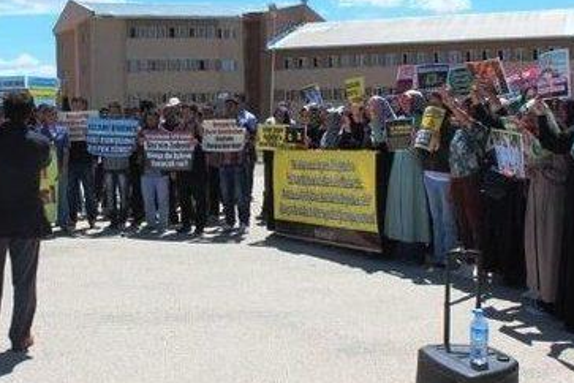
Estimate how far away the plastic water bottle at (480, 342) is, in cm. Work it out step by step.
Edge pixels: (479, 308), (479, 369)
Physical size ≈ 29.0 cm
Size in the image = 369 - 308 = 61 px
Focal length ≈ 910 px
Depth = focal length * physical size / size in the image = 910 * 29.0 / 61 = 432.6 cm
